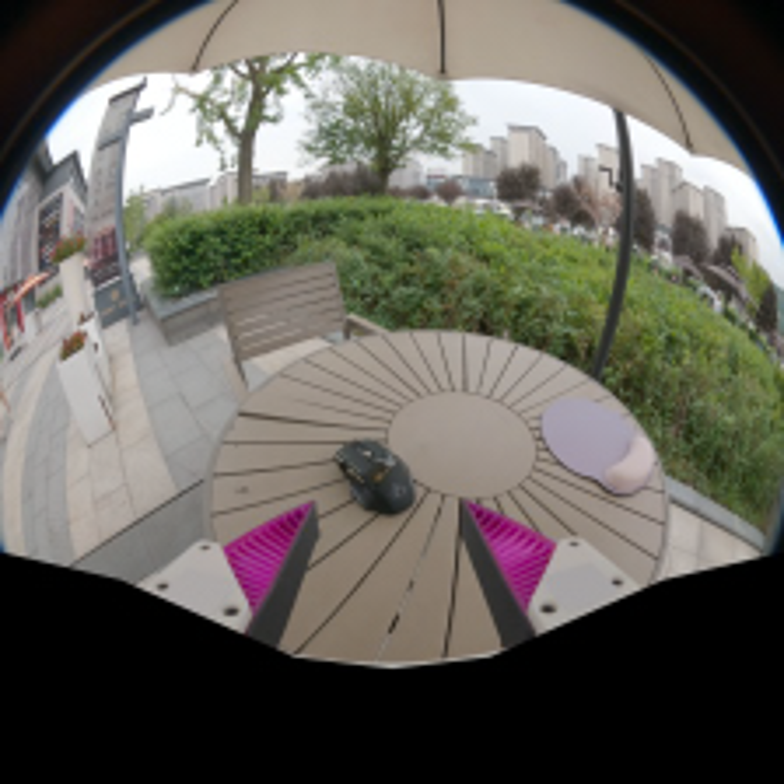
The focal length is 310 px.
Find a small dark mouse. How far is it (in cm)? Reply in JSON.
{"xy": [379, 481], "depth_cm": 35.8}
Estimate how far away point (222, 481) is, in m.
0.379
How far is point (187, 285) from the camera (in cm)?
259.8
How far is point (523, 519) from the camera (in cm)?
34.5
